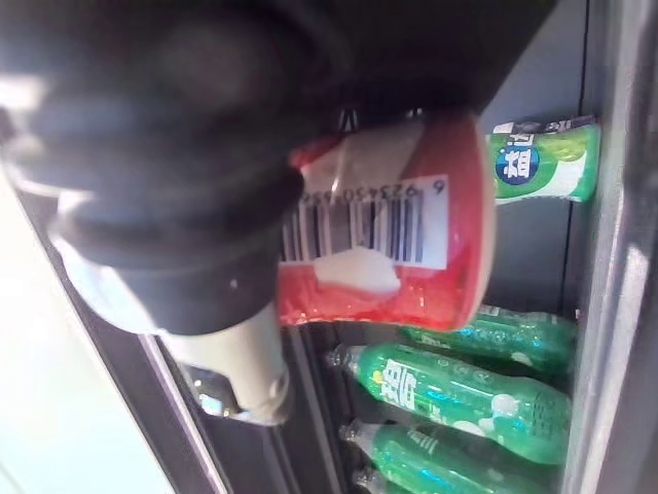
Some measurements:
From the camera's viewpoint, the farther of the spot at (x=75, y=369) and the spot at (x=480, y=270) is the spot at (x=75, y=369).
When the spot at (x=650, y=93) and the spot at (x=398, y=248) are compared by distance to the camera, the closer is the spot at (x=398, y=248).
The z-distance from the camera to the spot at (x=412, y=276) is 7.0 cm.
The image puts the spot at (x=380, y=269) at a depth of 7.2 cm.
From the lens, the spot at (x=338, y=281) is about 7.6 cm away.
